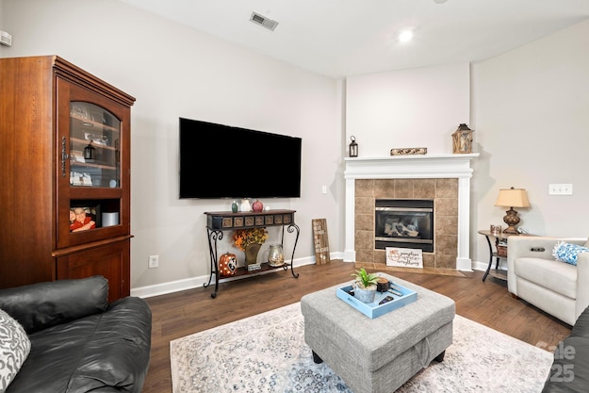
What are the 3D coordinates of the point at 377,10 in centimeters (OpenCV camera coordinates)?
(85, -189, 241)

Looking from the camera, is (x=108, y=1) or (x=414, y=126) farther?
(x=414, y=126)

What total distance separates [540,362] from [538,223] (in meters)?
2.15

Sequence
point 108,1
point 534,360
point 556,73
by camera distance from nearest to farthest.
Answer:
point 534,360, point 108,1, point 556,73

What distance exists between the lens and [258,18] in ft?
8.33

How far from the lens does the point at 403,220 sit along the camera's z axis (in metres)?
3.66

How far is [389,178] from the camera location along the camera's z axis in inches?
141

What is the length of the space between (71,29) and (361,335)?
10.9 feet

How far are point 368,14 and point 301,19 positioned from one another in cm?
70

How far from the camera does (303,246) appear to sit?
142 inches

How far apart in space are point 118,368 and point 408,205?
363 centimetres

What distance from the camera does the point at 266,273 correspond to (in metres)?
3.18

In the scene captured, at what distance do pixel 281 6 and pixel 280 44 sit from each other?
0.63 m

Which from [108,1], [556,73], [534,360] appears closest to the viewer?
[534,360]

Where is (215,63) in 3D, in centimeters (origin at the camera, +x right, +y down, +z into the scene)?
(-95, -160, 285)

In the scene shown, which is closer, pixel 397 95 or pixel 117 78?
pixel 117 78

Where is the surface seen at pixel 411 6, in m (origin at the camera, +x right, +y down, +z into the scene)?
(1.16, -1.88, 2.34)

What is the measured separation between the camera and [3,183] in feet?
4.79

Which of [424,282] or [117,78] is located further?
[424,282]

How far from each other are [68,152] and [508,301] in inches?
158

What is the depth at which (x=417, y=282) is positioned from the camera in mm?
2921

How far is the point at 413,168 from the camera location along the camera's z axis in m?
3.47

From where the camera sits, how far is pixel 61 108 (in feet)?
4.98
